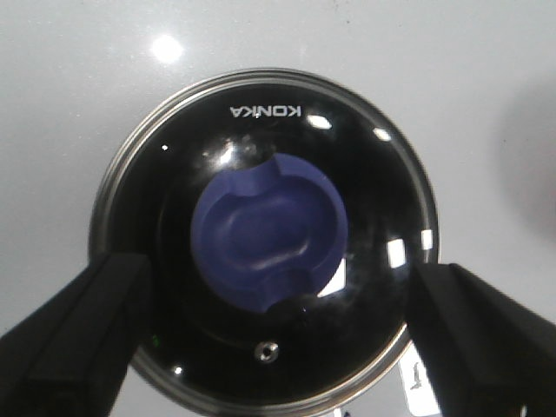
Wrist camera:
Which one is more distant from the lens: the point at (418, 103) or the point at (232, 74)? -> The point at (418, 103).
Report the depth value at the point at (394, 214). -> 21.2 cm.
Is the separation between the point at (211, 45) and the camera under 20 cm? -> Nope.
